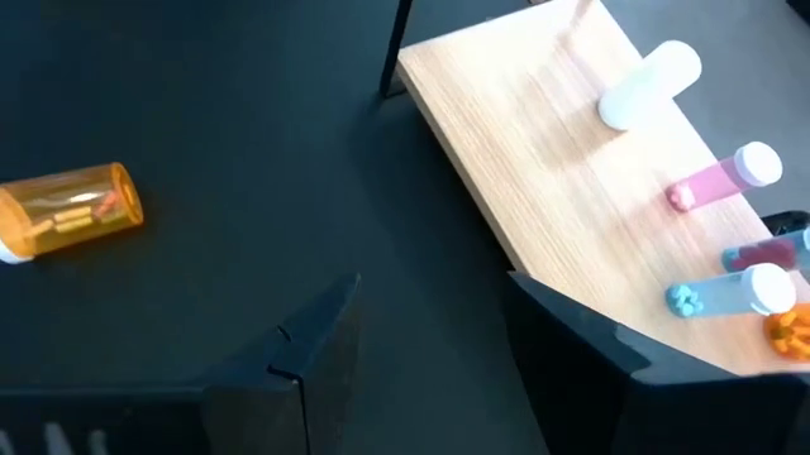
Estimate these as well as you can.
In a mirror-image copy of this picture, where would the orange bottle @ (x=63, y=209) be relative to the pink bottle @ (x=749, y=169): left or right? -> Right.
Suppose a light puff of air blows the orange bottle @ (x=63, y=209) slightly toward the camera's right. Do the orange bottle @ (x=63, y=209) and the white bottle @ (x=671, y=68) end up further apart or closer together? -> Closer together.
